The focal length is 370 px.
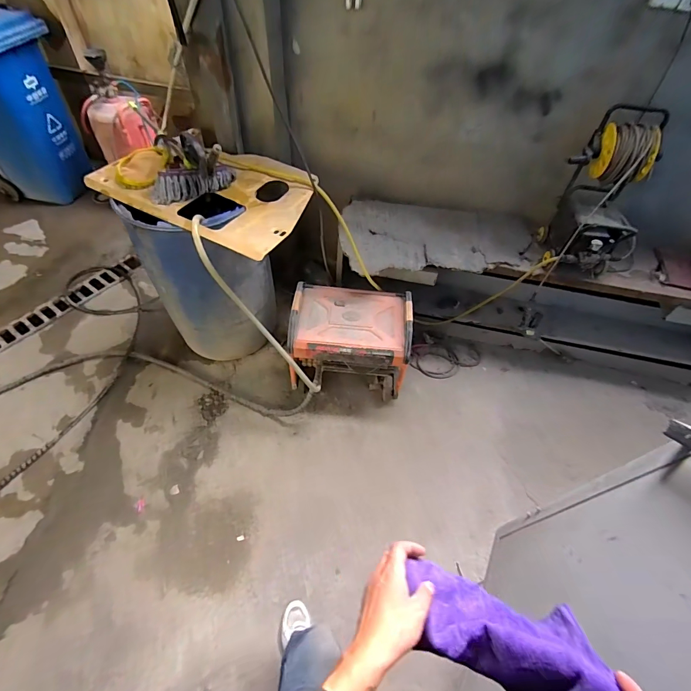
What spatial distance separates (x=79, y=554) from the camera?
1.462m

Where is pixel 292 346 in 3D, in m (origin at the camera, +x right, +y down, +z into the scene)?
(-0.234, 0.004, 1.611)

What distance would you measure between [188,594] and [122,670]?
0.893 ft

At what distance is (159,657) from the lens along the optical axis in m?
1.283

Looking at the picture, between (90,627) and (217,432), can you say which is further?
(217,432)

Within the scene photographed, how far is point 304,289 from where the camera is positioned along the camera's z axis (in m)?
1.737

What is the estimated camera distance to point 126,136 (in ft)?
7.149

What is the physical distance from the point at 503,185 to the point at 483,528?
1.520 metres

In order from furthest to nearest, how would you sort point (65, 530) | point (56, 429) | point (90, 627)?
point (56, 429) > point (65, 530) > point (90, 627)

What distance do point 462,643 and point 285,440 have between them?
1349mm

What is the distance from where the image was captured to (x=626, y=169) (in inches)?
53.05

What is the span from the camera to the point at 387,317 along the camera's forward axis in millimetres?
1676

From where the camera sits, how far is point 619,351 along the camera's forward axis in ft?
6.090

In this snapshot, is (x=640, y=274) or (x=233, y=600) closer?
(x=233, y=600)

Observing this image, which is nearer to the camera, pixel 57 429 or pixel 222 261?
pixel 222 261

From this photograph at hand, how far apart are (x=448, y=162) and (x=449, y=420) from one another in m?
1.248

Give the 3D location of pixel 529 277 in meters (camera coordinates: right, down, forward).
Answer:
(0.821, -0.305, 1.633)

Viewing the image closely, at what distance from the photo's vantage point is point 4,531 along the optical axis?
1.494m

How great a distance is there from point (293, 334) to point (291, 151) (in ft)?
2.822

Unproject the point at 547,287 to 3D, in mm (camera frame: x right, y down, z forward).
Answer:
(941, -272, 1703)

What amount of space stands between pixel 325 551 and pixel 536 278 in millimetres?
1477

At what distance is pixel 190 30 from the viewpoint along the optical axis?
4.256 ft

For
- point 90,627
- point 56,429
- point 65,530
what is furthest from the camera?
point 56,429
